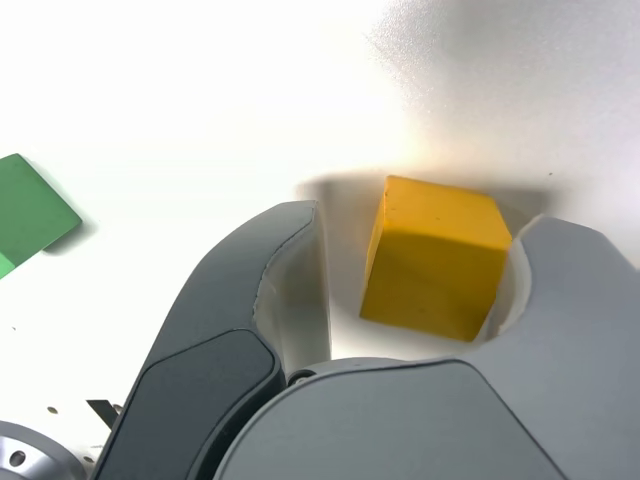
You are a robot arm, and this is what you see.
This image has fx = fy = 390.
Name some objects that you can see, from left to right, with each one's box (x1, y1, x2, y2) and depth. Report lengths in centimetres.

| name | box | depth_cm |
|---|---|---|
| green cube | [0, 154, 82, 278] | 17.1 |
| yellow cube | [361, 176, 512, 341] | 11.2 |

